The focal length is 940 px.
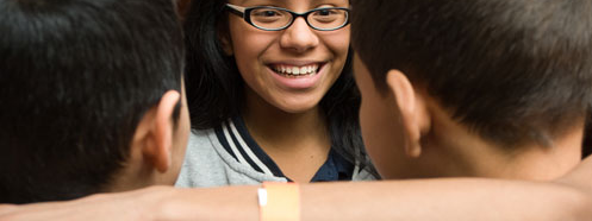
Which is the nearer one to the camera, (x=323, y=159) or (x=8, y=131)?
(x=8, y=131)

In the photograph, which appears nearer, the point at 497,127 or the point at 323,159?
the point at 497,127

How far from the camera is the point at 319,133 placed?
1.78 m

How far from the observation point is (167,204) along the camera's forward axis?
0.76 m

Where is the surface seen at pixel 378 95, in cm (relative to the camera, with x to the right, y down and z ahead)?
(8, -1, 94)

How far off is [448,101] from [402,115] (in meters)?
0.05

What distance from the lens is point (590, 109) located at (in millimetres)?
919

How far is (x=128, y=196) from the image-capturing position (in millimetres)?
784

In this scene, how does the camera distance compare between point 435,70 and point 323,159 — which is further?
point 323,159

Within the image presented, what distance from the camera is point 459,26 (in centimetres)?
85

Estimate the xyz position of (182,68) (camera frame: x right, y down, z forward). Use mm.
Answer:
(-102, -39, 899)

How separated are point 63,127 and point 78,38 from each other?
0.25 feet

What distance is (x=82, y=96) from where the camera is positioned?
0.82 m

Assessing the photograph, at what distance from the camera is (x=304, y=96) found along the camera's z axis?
1.65 m

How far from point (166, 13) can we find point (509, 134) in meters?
0.33

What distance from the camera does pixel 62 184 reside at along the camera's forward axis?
86 centimetres

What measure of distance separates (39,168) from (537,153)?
0.45 meters

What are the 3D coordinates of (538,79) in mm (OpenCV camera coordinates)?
(227, -29, 859)

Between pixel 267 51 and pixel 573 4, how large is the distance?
2.72ft

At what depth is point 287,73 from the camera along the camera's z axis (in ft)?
5.42

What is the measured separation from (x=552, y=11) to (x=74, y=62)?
1.39ft
